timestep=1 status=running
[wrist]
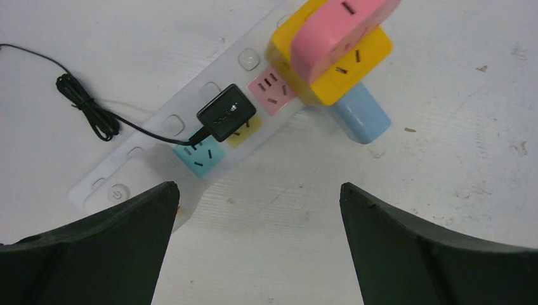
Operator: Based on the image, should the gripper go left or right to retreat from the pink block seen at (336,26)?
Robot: left
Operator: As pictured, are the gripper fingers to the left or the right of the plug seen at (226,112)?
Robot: right
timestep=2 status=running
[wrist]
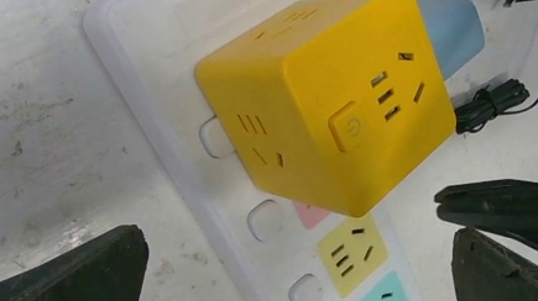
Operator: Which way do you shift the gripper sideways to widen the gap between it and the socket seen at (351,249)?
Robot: left
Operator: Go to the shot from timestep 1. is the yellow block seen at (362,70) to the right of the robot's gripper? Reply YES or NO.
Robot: YES.
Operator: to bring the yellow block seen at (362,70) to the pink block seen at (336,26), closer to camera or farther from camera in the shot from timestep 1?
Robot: closer
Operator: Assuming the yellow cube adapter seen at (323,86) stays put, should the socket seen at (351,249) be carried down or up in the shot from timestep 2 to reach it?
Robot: up
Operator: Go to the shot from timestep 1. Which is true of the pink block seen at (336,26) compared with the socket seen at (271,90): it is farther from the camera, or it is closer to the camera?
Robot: closer
